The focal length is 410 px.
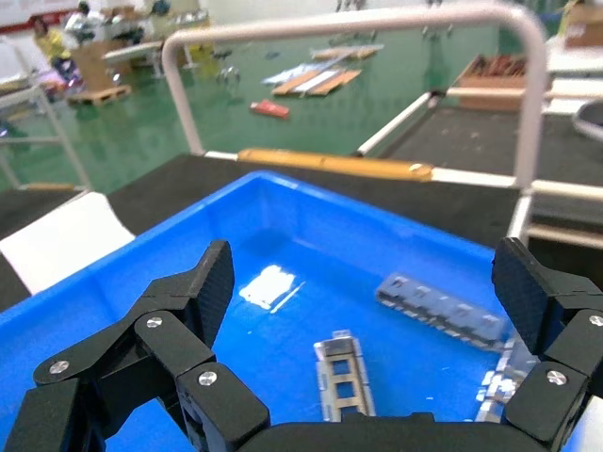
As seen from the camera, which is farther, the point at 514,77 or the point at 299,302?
the point at 514,77

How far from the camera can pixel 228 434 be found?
0.241 ft

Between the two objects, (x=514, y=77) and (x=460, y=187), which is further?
(x=514, y=77)

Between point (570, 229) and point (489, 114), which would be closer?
point (570, 229)

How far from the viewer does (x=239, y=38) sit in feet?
2.28

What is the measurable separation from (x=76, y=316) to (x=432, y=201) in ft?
1.40

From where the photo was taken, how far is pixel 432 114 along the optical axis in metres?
1.49

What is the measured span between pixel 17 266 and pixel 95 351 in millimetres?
427

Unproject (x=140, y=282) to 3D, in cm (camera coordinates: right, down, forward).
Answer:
(-14.5, 5.2, 38.5)

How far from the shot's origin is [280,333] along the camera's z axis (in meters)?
0.37

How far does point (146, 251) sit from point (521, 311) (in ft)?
1.08

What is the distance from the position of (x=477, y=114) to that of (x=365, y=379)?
1.38 metres

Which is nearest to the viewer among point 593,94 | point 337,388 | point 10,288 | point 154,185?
point 337,388

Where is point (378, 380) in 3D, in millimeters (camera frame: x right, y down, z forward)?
(62, 126, 326)

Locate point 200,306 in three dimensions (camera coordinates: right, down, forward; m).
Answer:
(-0.029, 0.024, 0.123)

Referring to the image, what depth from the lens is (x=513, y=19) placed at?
45.2 cm

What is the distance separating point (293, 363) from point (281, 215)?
0.19 metres

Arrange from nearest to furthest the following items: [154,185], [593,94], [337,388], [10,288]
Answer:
1. [337,388]
2. [10,288]
3. [154,185]
4. [593,94]

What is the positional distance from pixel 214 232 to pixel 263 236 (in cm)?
6.5

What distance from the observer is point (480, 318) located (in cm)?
34.8

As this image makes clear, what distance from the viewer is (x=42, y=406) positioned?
3.30 inches

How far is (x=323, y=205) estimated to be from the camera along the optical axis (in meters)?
0.43

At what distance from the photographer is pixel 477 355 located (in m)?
0.34
